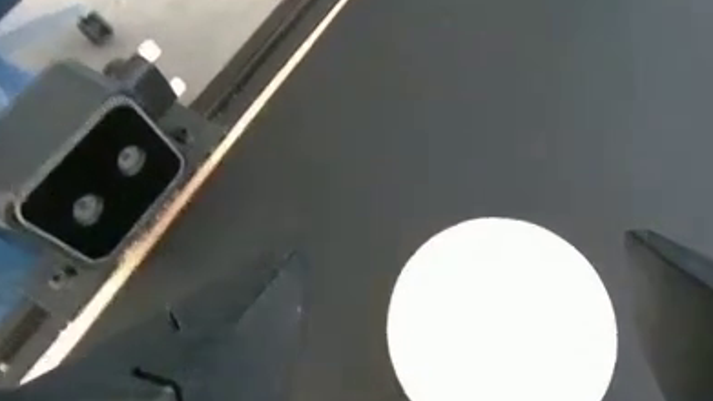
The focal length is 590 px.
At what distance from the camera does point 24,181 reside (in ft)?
0.52

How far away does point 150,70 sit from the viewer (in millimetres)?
189

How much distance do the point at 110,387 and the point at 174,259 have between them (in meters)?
0.14

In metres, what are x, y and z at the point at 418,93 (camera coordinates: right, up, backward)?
(0.023, 0.039, -0.216)

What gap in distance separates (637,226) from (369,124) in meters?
0.10

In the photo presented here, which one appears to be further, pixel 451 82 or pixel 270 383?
pixel 451 82

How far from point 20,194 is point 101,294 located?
53mm

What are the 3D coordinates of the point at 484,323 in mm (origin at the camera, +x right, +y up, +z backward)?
(25, -24, -116)

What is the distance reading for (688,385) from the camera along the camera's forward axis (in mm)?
83

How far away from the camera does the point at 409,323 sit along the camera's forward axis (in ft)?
0.38

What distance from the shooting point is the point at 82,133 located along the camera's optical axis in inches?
6.46

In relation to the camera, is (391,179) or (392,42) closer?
(391,179)

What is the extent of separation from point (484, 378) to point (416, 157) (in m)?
0.10

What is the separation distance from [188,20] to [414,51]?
1.11m

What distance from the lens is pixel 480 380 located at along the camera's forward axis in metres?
0.11

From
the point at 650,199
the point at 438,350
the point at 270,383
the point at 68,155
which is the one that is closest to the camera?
the point at 270,383

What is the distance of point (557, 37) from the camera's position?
219mm

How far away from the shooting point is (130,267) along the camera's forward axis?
0.20 metres

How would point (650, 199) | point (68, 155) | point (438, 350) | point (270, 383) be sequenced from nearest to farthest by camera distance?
point (270, 383)
point (438, 350)
point (68, 155)
point (650, 199)

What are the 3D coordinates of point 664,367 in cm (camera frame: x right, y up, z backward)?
(4.8, -2.6, -8.9)

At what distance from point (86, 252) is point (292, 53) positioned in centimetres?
10.1

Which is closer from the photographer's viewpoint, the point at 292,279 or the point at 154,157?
the point at 292,279

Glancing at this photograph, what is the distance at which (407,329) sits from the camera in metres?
0.12
